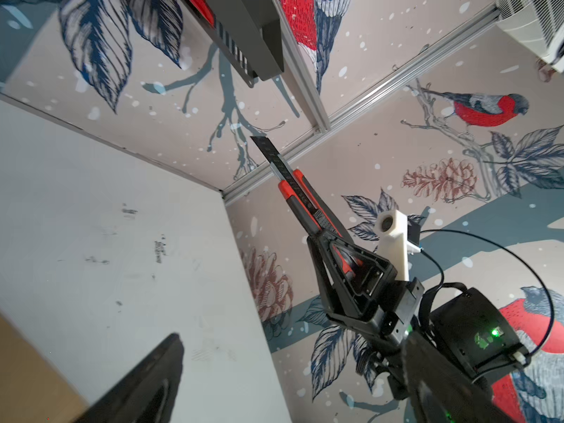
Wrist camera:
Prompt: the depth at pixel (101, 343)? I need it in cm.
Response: 33.8 centimeters.

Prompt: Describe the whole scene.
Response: A pale, flat surface with a few dark marks sits in front of panels patterned with birds, leaves and pine cones. A black and red mechanical device with a cable stands on the right, and part of a grey object with red on it shows at the top. Blurry dark gripper fingers are visible along the bottom edge.

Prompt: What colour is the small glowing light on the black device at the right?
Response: Green

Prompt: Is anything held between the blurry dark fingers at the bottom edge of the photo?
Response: No, nothing can be seen held between them.

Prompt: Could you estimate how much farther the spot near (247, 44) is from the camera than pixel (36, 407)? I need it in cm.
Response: 16.4 centimeters.

